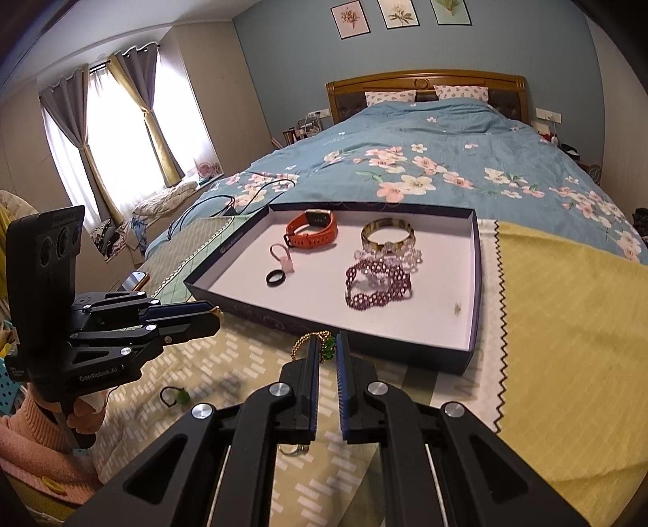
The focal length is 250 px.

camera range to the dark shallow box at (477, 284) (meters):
0.17
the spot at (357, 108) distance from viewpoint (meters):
1.85
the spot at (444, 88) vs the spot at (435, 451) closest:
spot at (435, 451)
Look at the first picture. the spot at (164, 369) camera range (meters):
0.21
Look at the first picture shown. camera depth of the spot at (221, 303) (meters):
0.24
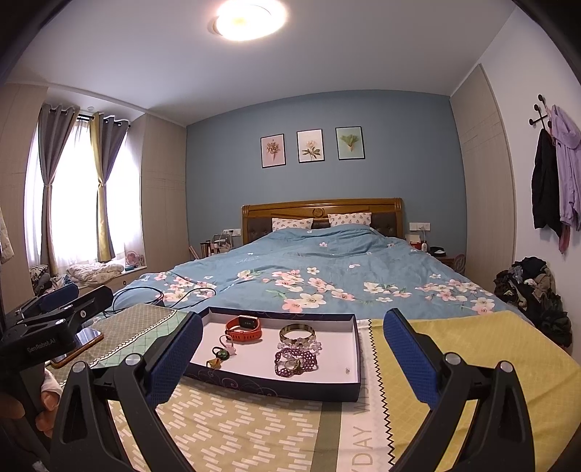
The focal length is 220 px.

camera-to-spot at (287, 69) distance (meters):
1.70
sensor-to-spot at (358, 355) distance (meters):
0.27
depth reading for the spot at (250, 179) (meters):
2.59
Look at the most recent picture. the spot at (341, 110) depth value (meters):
2.18
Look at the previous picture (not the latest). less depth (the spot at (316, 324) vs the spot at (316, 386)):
spot at (316, 386)
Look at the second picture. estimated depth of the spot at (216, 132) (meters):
2.62
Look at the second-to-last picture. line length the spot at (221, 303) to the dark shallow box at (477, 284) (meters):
0.24
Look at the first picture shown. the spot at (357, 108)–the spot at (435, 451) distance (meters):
2.42
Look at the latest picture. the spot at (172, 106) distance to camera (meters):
2.05
